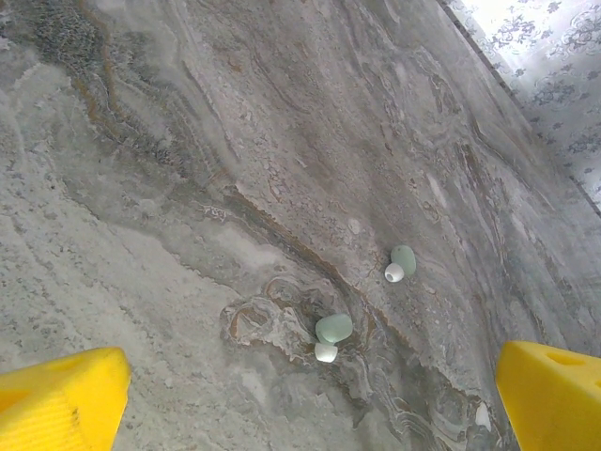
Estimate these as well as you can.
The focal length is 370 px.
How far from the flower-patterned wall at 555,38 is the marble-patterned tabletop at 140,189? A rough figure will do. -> 53 cm
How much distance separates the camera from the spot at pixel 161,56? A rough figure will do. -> 18 cm
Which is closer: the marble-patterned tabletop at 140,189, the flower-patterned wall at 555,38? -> the marble-patterned tabletop
